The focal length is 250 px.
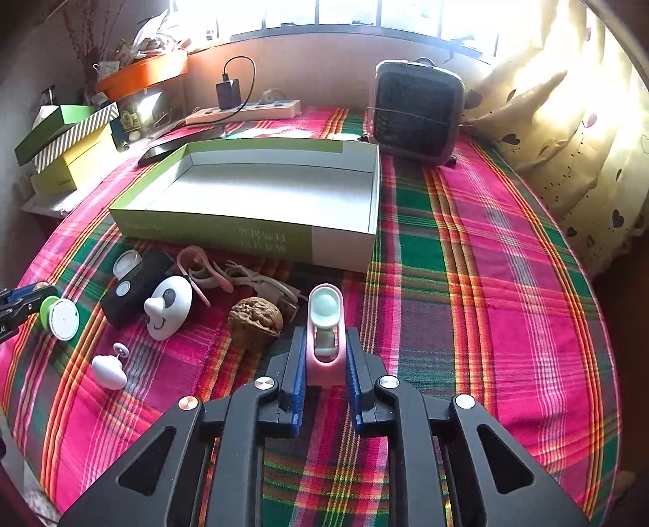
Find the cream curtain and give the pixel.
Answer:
(568, 134)

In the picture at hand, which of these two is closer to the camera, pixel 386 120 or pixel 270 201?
pixel 270 201

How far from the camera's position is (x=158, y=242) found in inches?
7.49

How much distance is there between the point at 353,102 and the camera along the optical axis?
0.487 meters

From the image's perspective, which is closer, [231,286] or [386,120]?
[231,286]

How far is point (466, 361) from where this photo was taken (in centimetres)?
12.7

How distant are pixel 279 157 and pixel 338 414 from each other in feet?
0.845

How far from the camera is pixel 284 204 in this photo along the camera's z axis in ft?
0.714

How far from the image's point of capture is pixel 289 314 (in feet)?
0.467

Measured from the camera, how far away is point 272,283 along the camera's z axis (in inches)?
5.71

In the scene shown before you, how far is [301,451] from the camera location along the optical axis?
9.9 centimetres

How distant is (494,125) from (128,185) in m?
0.682

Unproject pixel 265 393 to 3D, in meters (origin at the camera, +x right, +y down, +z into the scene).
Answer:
(-0.018, 0.038, 0.071)

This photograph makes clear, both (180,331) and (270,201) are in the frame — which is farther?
(270,201)

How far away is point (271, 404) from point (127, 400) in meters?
0.116

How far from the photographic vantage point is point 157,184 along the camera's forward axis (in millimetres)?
228

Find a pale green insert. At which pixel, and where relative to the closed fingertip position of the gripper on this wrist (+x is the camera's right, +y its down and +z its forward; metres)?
[325,324], offset (0.000, -0.013, -0.018)

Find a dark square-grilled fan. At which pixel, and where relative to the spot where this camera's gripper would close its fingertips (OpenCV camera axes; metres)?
[418, 110], offset (0.111, -0.227, 0.103)

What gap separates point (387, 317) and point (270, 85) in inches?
24.65

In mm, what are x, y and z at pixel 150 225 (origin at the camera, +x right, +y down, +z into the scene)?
(-147, -40, 174)
